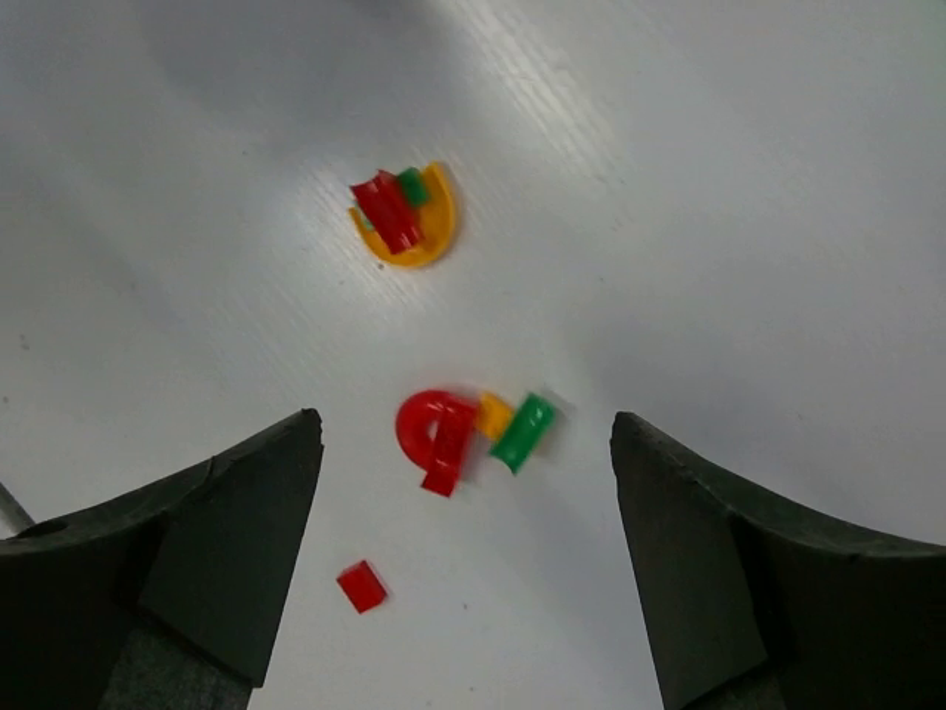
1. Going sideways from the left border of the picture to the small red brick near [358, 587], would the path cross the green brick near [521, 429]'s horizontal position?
no
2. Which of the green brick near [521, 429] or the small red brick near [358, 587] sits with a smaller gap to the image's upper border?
the green brick
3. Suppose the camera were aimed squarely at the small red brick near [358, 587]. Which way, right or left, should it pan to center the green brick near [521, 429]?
right
